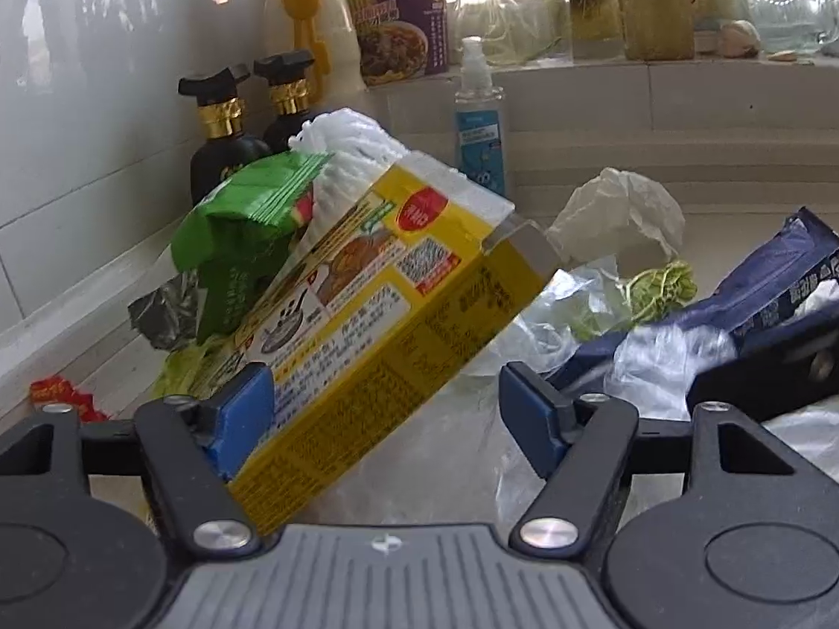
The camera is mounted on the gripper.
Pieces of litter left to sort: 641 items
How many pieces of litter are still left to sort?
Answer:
There are 641 items left to sort.
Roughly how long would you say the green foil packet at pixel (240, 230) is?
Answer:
10.1 cm
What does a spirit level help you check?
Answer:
Whether a surface is level or plumb.
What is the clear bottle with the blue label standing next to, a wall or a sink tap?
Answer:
It stands next to a wall.
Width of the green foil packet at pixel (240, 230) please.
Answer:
4.0 cm
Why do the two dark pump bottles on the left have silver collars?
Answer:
Their collars are gold, not silver.
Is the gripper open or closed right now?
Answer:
The gripper is open, with a wide gap between its fingers.
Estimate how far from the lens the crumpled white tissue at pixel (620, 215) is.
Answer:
29.8 cm
